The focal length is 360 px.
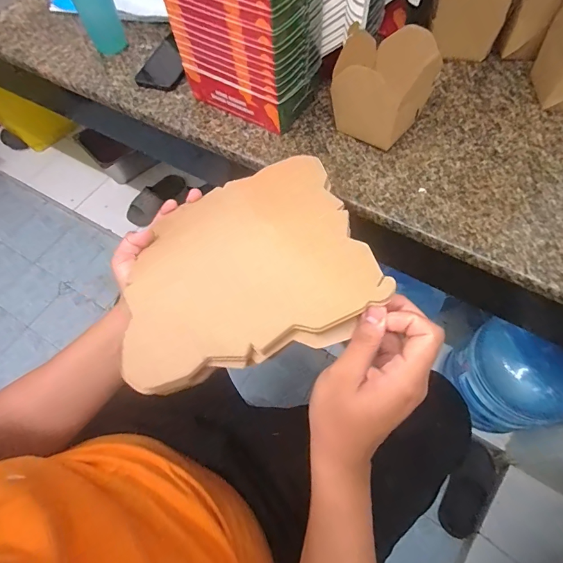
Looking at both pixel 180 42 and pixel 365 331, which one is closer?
pixel 365 331

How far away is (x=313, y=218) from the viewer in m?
0.372

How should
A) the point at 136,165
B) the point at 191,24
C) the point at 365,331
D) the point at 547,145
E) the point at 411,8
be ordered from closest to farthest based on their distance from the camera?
the point at 365,331 → the point at 191,24 → the point at 547,145 → the point at 411,8 → the point at 136,165

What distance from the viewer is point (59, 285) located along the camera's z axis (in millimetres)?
1381

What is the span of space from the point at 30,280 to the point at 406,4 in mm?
1465

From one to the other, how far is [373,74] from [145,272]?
36.7 centimetres

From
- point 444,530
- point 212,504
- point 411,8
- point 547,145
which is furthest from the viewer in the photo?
point 444,530

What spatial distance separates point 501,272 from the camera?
44.1 centimetres

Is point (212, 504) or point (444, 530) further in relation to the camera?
point (444, 530)

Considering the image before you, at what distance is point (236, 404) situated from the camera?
0.468 metres

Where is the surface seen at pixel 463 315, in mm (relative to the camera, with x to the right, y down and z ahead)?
(555, 103, 1114)

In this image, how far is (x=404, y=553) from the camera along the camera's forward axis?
983 millimetres

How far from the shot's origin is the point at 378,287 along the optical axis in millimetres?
292

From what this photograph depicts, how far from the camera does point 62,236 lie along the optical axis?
1.492 m

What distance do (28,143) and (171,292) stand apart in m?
1.654

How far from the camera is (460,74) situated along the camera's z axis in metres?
0.602

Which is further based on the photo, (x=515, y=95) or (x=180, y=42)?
(x=515, y=95)

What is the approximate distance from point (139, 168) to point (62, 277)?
0.520 metres

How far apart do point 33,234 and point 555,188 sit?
170.6 centimetres

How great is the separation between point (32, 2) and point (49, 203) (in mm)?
958

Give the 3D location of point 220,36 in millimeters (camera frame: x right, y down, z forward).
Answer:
(-76, -306, 455)

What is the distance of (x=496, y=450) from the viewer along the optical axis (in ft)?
3.403

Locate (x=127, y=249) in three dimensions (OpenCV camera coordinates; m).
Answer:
(-0.177, -0.037, 0.420)
